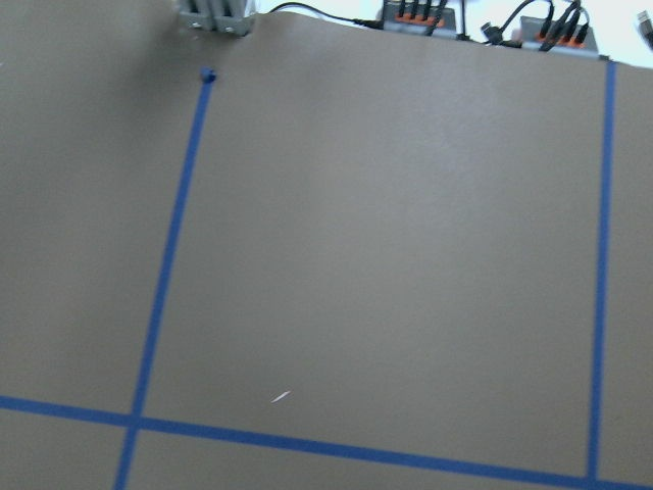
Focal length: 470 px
**Question:** The point at 148,243: less than 70 centimeters from camera?
**Answer:** Yes.

**Question:** What depth does the camera see the point at 79,276 at? (Unit: cm)
**Answer:** 41.3 centimeters.

**Question:** Roughly how far is the point at 229,362 from the point at 485,386 in the actual scene? (Unit: cm)
**Answer:** 22.0 centimeters.

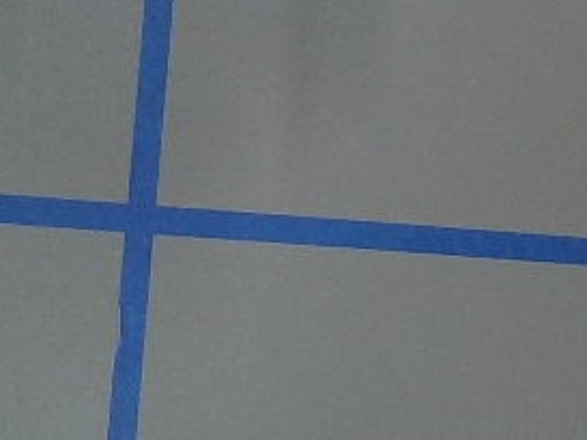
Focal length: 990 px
**Question:** The point at 459,157: less than 10 centimeters from camera?
**Answer:** No.

**Question:** What depth does the camera see the point at 295,286 at? (Unit: cm)
**Answer:** 34.2 centimeters.

**Question:** Roughly how far is the point at 115,303 from the point at 342,325 in the actual scene? (Unit: cm)
**Answer:** 7.9 centimeters.

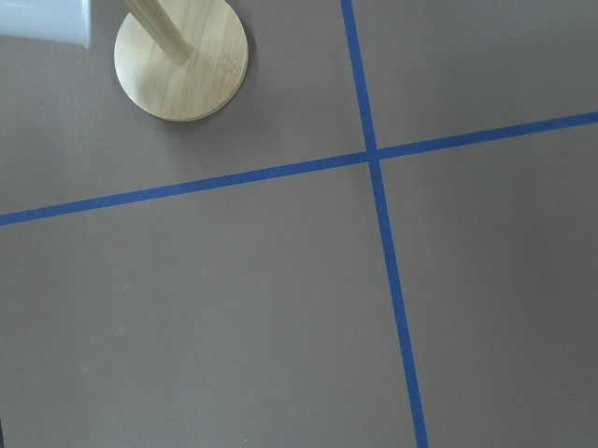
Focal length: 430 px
**Question:** The point at 352,193: less than 20 centimeters from camera?
**Answer:** No.

**Question:** What depth does the camera see the point at 361,432 at? (Unit: cm)
**Answer:** 39.7 centimeters.

**Question:** Roughly how far is the point at 165,318 from the point at 352,193 in the actual scene? (Unit: cm)
**Answer:** 21.1 centimeters.

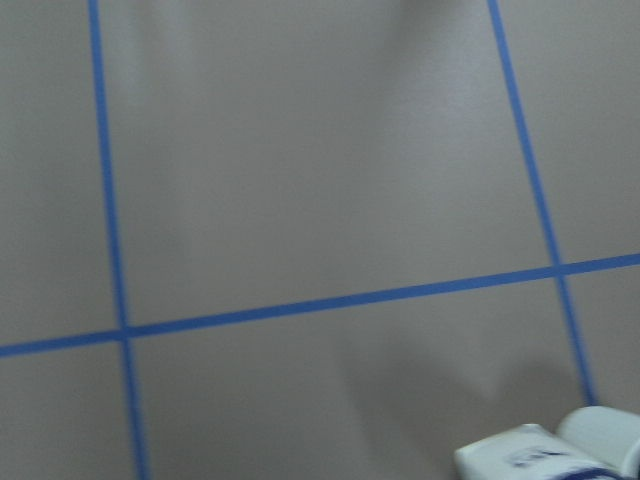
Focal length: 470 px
**Question:** The point at 15,67: less than 60 centimeters from camera?
**Answer:** Yes.

**Question:** What depth does the camera see the point at 583,399 at? (Unit: cm)
**Answer:** 40.5 centimeters.

**Question:** Roughly how far is the point at 320,305 from the point at 15,67 in the actual scene? (Unit: cm)
**Answer:** 37.7 centimeters.

